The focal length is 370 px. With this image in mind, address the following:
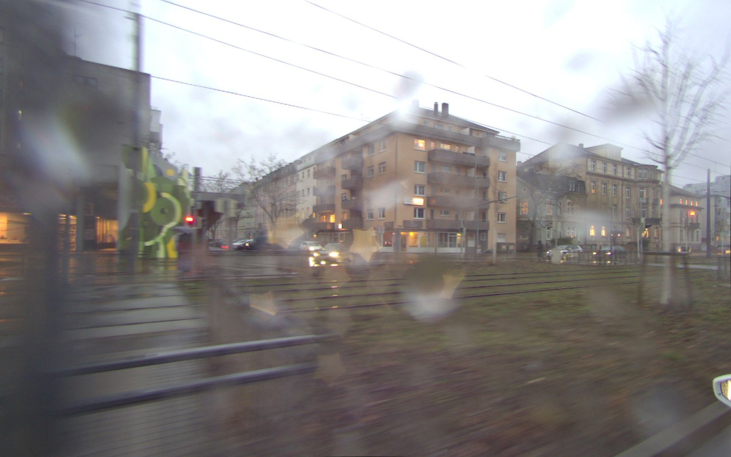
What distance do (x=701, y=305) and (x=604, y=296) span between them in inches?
90.8

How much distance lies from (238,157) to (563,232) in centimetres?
5026

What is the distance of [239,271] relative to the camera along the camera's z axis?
1273cm

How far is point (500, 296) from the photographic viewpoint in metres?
9.82

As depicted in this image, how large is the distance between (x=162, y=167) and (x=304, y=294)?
83.2ft

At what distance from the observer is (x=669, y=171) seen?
770 cm

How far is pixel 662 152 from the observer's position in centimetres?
783

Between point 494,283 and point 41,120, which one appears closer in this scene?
point 41,120

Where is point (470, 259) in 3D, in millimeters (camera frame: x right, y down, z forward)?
(6538, 1744, 23962)

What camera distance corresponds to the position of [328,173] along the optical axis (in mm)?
60504

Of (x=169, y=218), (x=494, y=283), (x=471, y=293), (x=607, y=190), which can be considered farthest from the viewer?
(x=607, y=190)

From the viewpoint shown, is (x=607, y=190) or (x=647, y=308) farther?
(x=607, y=190)

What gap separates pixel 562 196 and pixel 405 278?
182 feet

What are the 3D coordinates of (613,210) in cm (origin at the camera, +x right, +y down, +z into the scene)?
(4613, -374, 7058)

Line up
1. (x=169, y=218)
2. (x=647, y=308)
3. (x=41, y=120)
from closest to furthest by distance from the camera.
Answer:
(x=41, y=120), (x=647, y=308), (x=169, y=218)

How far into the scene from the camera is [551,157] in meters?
69.7

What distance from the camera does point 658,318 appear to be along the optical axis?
6846 millimetres

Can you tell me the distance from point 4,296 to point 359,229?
44.5 metres

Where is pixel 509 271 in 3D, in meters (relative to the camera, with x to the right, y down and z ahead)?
(6.46, 1.79, 17.20)

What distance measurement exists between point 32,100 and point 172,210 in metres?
32.0

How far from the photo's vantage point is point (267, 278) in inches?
496

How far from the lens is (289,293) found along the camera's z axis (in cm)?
951

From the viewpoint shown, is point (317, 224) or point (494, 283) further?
point (317, 224)
